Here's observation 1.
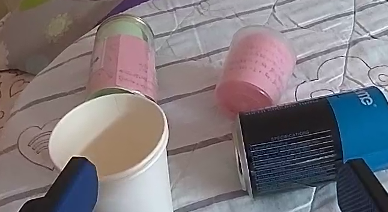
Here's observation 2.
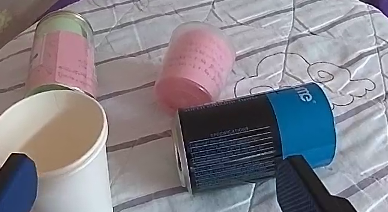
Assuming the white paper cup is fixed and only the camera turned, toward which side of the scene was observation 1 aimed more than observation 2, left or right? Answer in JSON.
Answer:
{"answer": "left"}
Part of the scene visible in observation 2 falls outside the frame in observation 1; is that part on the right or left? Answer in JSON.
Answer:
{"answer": "right"}
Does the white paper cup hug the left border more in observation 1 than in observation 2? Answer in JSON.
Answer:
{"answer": "no"}
